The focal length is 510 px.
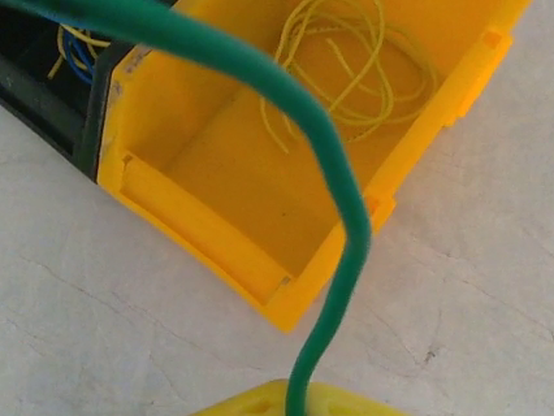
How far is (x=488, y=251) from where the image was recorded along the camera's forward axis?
0.260m

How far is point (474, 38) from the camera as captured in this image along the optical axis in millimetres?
239

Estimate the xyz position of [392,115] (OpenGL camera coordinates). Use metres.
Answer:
(0.063, 0.050, -0.276)

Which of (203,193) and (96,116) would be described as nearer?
(96,116)

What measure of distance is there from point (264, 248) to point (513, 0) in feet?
0.529

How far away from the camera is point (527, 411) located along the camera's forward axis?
0.236 meters

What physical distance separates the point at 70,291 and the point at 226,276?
0.307 feet

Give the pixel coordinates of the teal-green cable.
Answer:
(325, 152)

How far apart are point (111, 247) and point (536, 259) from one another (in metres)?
0.223

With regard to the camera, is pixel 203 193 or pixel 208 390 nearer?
pixel 208 390

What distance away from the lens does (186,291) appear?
265 millimetres

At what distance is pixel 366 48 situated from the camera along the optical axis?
0.283 metres

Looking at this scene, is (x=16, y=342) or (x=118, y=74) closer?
(x=118, y=74)

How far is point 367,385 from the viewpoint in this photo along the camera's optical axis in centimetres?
24.5

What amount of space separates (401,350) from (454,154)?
0.360 feet

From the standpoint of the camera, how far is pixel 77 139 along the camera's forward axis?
24.8cm

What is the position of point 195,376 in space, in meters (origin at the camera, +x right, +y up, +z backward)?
(-0.040, -0.083, -0.252)

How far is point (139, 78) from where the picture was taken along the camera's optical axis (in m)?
0.216
